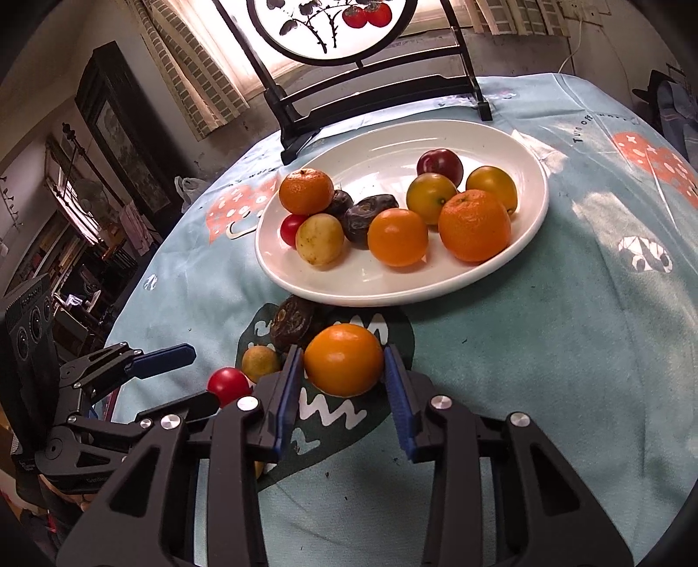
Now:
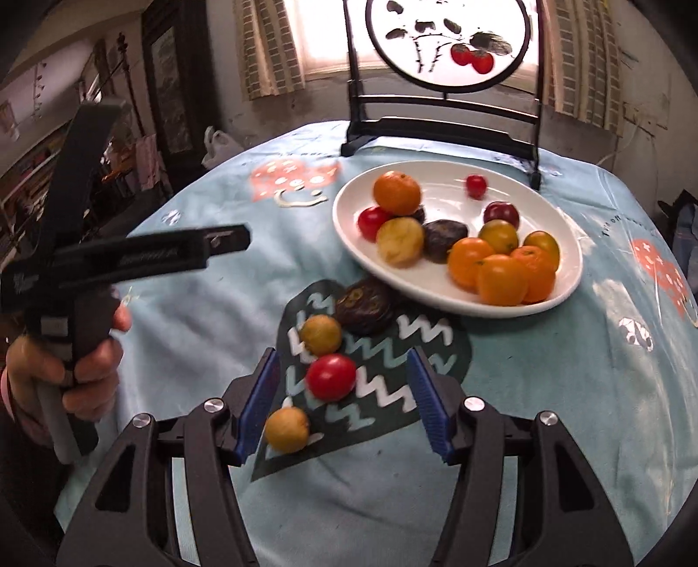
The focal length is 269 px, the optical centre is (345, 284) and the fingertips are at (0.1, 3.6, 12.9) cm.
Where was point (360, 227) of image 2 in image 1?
[284, 239]
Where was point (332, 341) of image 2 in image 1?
[264, 370]
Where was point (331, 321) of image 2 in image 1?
[263, 350]
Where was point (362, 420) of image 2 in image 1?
[308, 443]
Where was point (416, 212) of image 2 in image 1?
[332, 202]
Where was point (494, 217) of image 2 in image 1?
[423, 173]
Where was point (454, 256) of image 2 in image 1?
[372, 238]
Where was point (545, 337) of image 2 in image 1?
[518, 296]
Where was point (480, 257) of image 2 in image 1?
[399, 230]
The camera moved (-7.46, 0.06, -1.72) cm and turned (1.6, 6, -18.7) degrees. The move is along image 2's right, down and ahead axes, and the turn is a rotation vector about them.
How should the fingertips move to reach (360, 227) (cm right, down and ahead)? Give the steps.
In image 1: (284, 239)
Lens distortion: small
Corrected for the turn = (284, 239) rotated by (-1.6, -6, 18.7) degrees = (272, 223)
Disparity in x = 272 − 360 = -88 px
Pixels from centre = 272 − 345 = -73 px
Depth = (focal length × move right − pixels from centre × move ahead) / disparity = (269 × (-7.46) − (-73) × (-1.72)) / (-88) = (-2006.74 − 125.56) / (-88) = -2132.3 / (-88) = 24.2 cm
Right of the camera ≈ 1.4 cm
Down from the camera ≈ -5.3 cm
From the fingertips = (right, down, depth) − fingertips = (1.4, -5.3, 24.2) − (0.1, 3.6, 12.9) = (1.3, -8.9, 11.3) cm
Between the fingers? no
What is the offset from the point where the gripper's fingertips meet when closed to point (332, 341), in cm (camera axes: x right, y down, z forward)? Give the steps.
In image 1: (264, 370)
Lens distortion: small
Corrected for the turn = (264, 370) rotated by (-1.6, -6, 18.7) degrees = (206, 345)
Disparity in x = 206 − 332 = -126 px
Pixels from centre = 206 − 345 = -139 px
Depth = (focal length × move right − pixels from centre × move ahead) / disparity = (269 × (-7.46) − (-139) × (-1.72)) / (-126) = (-2006.74 − 239.08) / (-126) = -2245.82 / (-126) = 17.8 cm
Right of the camera = (x − centre x) × depth / focal length = (332 − 345) × 17.8 / 269 = -0.9 cm
Down from the camera = (y − centre y) × depth / focal length = (341 − 284) × 17.8 / 269 = 3.8 cm
From the fingertips = (right, down, depth) − fingertips = (-0.9, 3.8, 17.8) − (0.1, 3.6, 12.9) = (-1.0, 0.2, 4.9) cm
Between the fingers? no
